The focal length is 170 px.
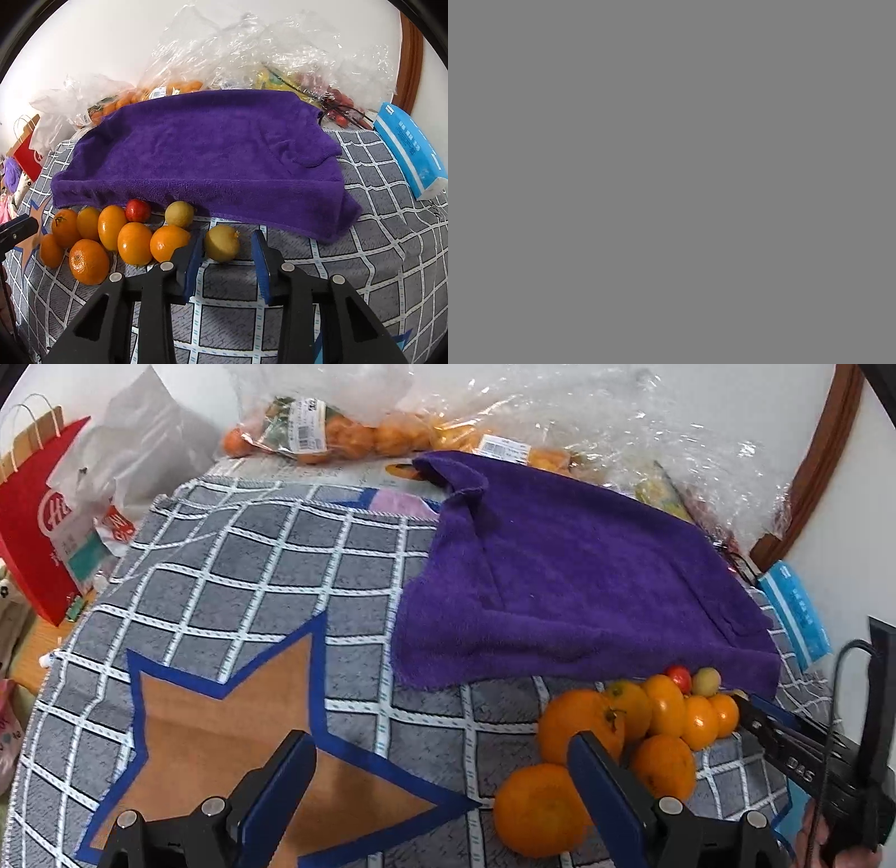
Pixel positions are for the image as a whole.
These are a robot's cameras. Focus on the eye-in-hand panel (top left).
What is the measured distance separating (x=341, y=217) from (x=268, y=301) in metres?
0.110

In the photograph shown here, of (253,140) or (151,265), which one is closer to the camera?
(151,265)

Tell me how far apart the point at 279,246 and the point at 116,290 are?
113 mm

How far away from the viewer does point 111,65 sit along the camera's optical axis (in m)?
0.312

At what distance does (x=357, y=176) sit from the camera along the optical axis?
16.1cm

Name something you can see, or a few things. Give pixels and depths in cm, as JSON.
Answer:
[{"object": "yellow fruit", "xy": [222, 243], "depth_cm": 10.9}, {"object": "purple towel", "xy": [207, 145], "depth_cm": 20.8}, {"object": "checked cloth", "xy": [364, 252], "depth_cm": 10.2}]

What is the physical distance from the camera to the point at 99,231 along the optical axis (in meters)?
0.121

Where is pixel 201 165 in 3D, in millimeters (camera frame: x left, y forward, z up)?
(28, 185, 27)

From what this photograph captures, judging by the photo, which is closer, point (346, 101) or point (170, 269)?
point (170, 269)

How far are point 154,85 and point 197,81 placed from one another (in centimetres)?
10.8

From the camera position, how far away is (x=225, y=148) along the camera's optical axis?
0.201 m

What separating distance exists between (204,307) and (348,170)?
0.200m

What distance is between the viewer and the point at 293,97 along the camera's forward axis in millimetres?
225

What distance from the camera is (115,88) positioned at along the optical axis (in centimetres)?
29.5

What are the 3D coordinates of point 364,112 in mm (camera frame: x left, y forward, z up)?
(-281, 239, 159)

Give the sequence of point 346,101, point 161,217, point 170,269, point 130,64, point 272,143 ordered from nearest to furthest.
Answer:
point 170,269 < point 161,217 < point 272,143 < point 346,101 < point 130,64

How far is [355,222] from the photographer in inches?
4.97

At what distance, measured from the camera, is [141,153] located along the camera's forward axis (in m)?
0.213
